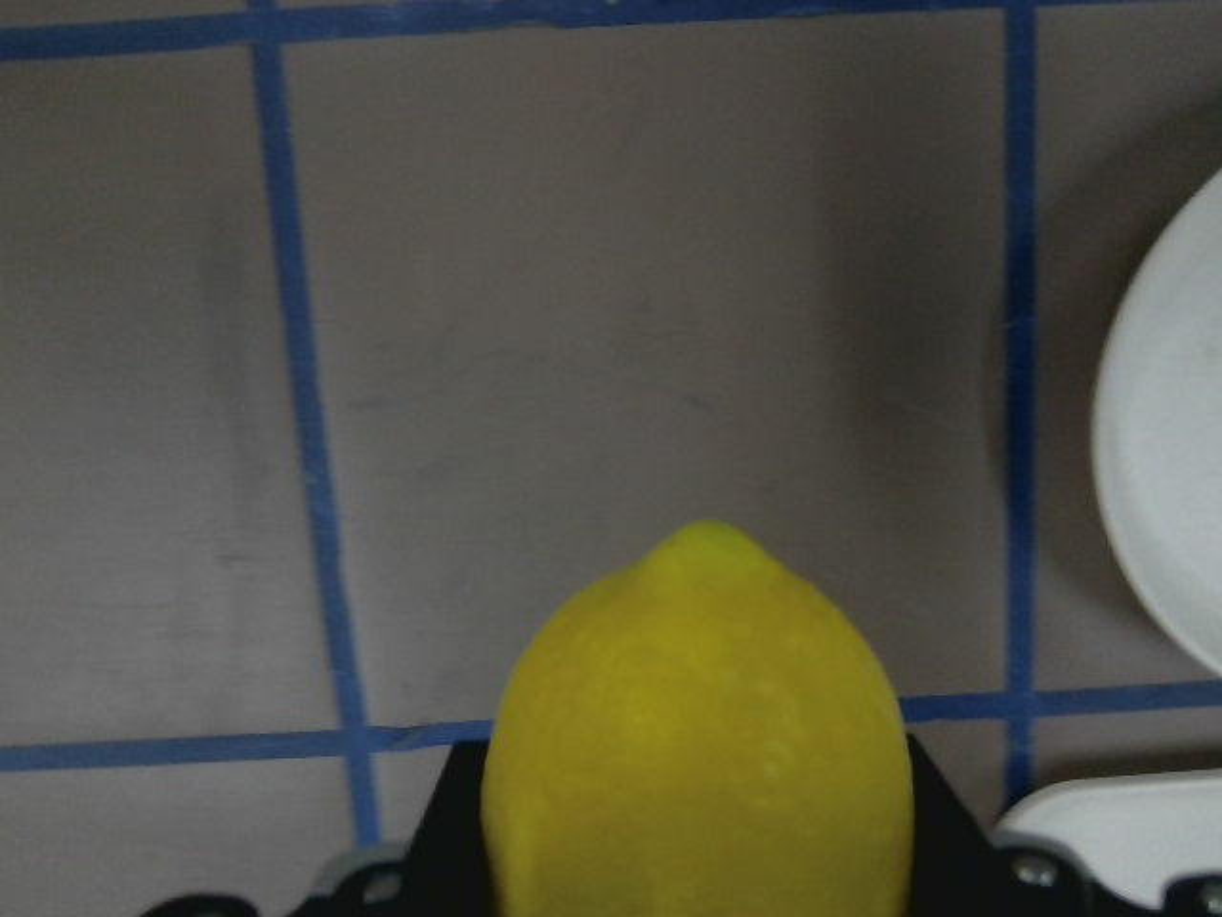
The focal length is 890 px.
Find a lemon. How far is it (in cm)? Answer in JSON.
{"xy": [697, 753], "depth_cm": 11.8}
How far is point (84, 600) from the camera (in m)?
0.307
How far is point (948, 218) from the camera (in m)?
0.286
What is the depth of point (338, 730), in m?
0.316
